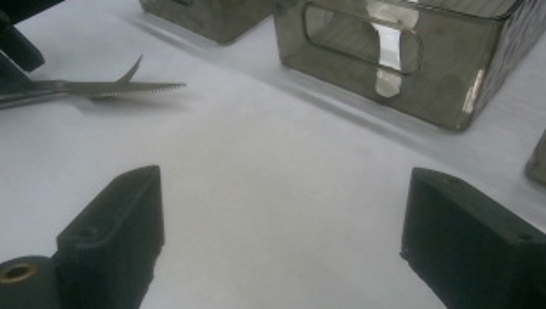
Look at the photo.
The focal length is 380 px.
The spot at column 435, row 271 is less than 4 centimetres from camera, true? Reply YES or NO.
NO
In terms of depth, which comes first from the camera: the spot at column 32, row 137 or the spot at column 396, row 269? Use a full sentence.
Between the spot at column 32, row 137 and the spot at column 396, row 269, the one closer to the camera is the spot at column 396, row 269.
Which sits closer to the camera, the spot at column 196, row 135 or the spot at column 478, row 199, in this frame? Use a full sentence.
Looking at the spot at column 196, row 135 and the spot at column 478, row 199, what sits nearer the lens is the spot at column 478, row 199.
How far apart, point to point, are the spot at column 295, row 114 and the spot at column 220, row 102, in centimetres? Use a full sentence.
The distance separating the spot at column 295, row 114 and the spot at column 220, row 102 is roughly 6.1 centimetres.
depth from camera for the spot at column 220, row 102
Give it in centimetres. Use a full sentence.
The depth at the spot at column 220, row 102 is 29.4 centimetres.
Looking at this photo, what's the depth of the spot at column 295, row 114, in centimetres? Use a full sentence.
The spot at column 295, row 114 lies at roughly 27.3 centimetres from the camera.
